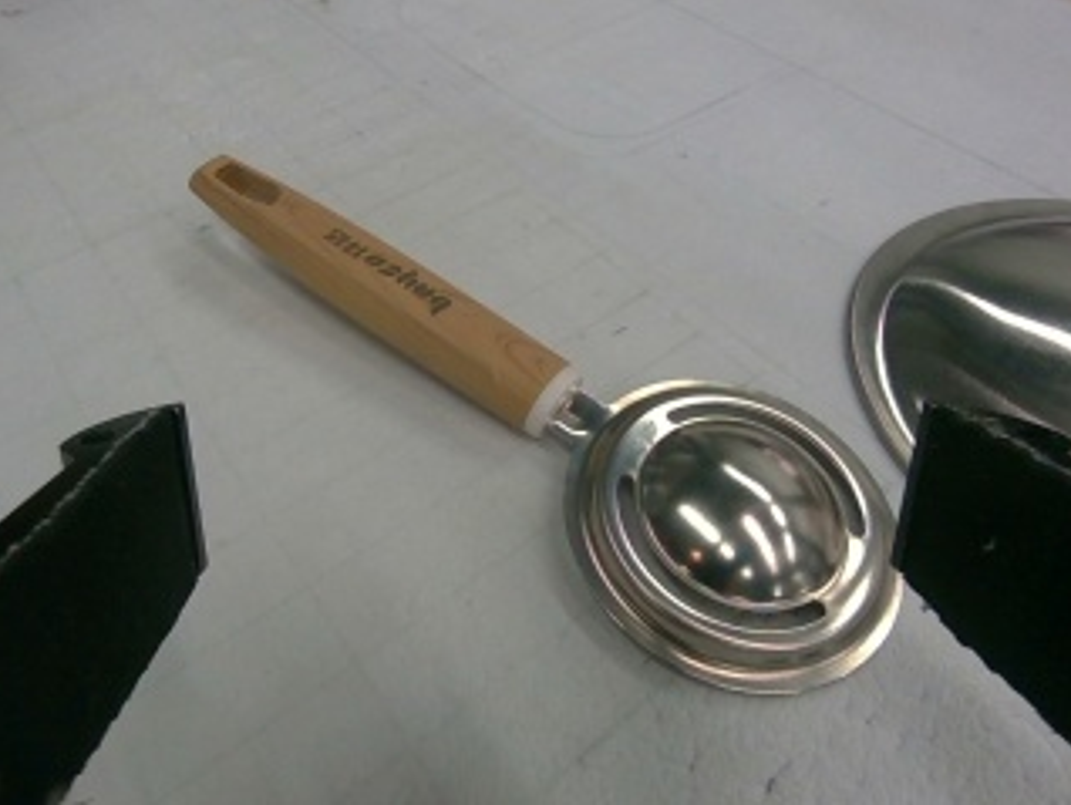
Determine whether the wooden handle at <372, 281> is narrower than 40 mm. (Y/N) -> Y
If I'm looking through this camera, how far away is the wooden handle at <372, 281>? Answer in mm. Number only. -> 178
